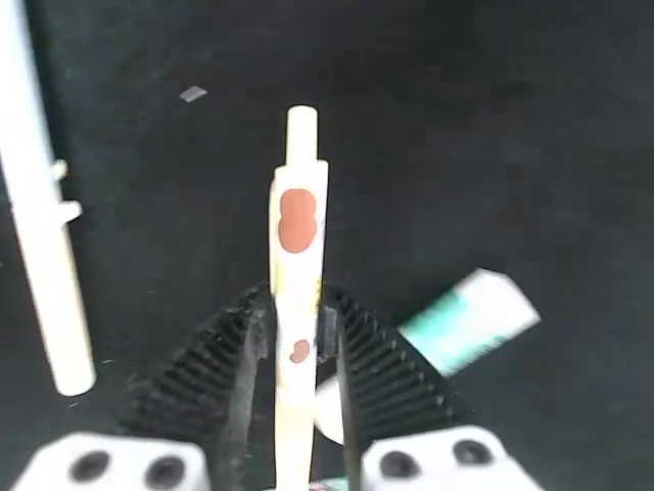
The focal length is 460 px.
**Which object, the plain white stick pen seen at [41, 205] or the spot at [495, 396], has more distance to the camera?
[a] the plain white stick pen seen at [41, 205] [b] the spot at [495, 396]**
[b]

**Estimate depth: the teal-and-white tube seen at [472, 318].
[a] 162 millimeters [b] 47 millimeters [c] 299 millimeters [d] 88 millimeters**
[a]

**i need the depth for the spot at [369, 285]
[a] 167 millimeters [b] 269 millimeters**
[a]

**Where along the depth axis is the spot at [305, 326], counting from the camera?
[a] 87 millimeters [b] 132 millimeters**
[b]

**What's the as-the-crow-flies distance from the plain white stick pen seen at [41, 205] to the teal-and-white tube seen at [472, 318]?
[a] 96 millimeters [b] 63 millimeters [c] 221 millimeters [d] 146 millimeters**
[d]

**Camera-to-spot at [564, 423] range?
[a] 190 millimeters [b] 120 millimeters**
[a]

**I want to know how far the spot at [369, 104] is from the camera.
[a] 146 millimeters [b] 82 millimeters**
[a]

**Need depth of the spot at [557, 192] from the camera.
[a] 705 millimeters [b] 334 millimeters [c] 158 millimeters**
[c]

